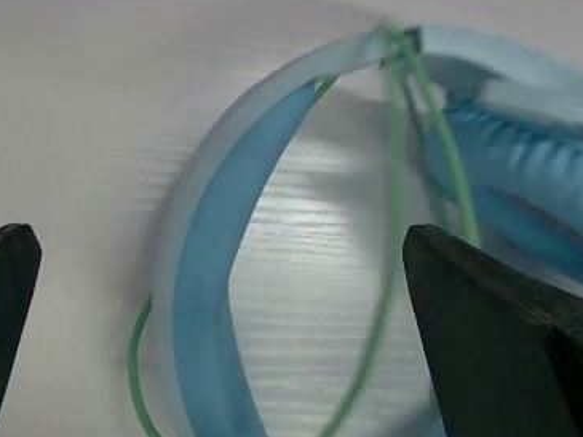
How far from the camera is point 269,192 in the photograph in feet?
0.82

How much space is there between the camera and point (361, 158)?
0.27m

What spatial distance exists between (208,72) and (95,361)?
0.12 metres

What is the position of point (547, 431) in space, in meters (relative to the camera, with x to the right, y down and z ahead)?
(0.033, 0.028, 0.087)

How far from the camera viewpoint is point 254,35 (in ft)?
0.85

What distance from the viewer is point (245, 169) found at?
0.640 feet

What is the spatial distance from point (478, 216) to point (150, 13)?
6.12 inches

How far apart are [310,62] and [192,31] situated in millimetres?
79

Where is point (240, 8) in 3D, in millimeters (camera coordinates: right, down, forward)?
(-22, -89, 259)

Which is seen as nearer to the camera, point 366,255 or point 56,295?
point 56,295

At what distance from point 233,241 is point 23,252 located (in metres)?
0.07

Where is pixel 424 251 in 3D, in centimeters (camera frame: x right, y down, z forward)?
(2.9, 0.7, 14.2)

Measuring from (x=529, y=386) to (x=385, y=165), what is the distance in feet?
0.60

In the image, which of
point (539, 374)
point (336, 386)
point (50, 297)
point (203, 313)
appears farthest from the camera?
point (336, 386)

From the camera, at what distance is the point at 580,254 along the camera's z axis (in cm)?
24.2

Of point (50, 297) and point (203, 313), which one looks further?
point (50, 297)

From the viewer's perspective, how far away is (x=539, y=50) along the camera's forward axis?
11.82 inches

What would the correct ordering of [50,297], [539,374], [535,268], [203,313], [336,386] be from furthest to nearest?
[535,268]
[336,386]
[50,297]
[203,313]
[539,374]

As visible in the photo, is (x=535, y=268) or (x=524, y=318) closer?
(x=524, y=318)

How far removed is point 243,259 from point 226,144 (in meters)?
0.06

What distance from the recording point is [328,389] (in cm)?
24.7

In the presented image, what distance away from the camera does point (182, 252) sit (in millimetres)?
191

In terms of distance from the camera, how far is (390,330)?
0.26 meters
